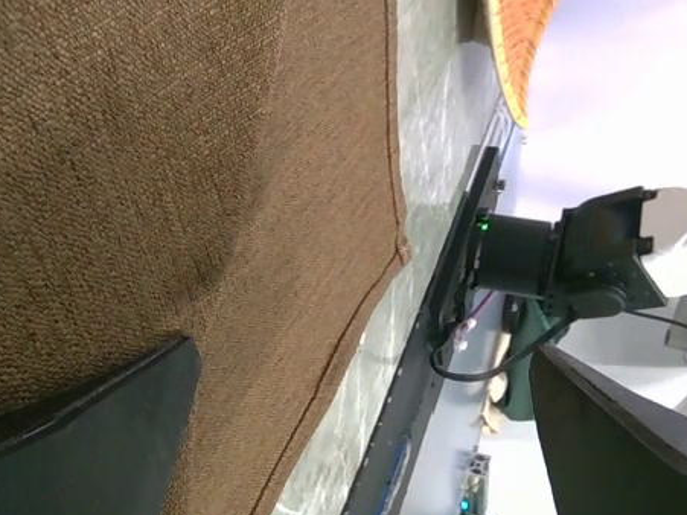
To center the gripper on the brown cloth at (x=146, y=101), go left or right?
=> left
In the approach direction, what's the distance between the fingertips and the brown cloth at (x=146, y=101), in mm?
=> 30 millimeters
